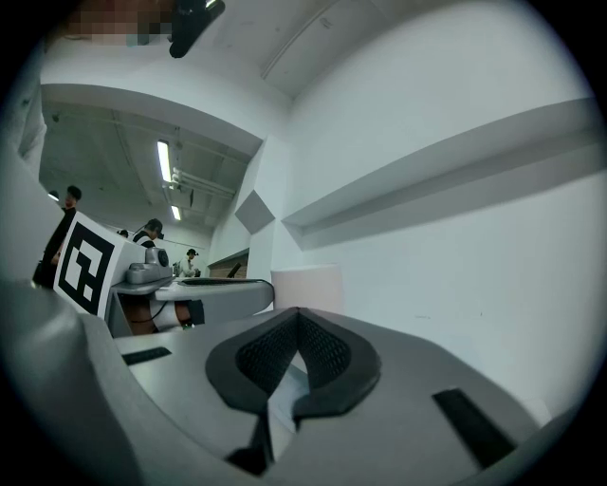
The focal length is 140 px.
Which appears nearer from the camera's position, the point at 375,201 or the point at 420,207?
the point at 420,207

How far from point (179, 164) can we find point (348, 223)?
3603 millimetres

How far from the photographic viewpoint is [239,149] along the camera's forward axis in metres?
1.016

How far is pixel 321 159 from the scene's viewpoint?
2.044ft

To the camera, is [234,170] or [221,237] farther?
[221,237]

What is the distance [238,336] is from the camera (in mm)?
61

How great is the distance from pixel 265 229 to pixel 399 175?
0.761m

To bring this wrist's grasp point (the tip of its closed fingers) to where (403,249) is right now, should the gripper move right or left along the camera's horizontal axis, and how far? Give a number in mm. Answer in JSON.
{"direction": "right", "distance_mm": 347}

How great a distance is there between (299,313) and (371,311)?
1.592 feet

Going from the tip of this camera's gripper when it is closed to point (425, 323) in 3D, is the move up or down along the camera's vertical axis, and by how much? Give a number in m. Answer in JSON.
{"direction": "down", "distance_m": 0.199}

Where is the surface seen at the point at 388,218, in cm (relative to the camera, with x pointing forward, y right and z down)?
(48.8, 32.1, -7.8)

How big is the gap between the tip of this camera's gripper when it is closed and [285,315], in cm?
1.2

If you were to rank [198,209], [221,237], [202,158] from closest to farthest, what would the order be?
[202,158] < [221,237] < [198,209]

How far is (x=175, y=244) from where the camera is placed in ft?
14.192

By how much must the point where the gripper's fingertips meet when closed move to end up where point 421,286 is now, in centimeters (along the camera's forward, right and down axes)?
(24.9, 37.3, 9.1)

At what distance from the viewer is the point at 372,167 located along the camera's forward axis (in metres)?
0.400

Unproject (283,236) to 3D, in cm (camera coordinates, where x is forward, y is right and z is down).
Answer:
(79.2, -11.0, -1.5)

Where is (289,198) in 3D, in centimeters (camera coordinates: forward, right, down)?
(78.2, -7.3, -22.8)

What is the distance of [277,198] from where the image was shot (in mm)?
825

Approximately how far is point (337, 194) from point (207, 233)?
5.877 m

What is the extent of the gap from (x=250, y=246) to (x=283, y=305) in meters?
0.993

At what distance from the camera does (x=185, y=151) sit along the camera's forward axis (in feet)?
6.630

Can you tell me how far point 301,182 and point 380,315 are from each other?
0.696 metres

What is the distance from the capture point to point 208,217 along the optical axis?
4392 millimetres

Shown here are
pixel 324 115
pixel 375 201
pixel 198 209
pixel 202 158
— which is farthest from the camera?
pixel 198 209

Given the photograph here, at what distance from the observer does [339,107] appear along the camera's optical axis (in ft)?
2.003
